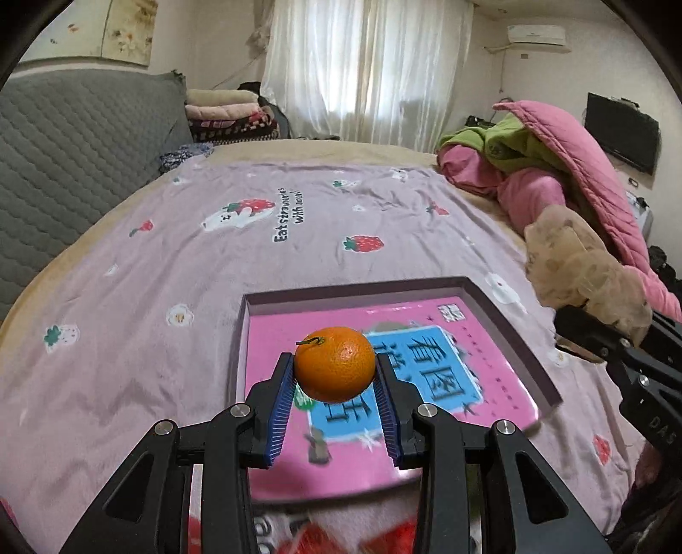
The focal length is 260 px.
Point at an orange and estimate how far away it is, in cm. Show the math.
Position in the image: (335, 364)
Endpoints: (294, 365), (375, 365)
Size in pixels = 375 - 294 = 81 px
Physical size: about 3.5 cm
Depth = focal length * physical size / size in pixels = 260 * 3.5 / 81 = 11.2 cm
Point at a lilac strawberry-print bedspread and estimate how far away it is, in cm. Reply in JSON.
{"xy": [131, 345], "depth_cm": 23.5}
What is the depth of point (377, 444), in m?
0.19
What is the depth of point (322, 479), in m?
0.17
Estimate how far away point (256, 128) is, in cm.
150.0
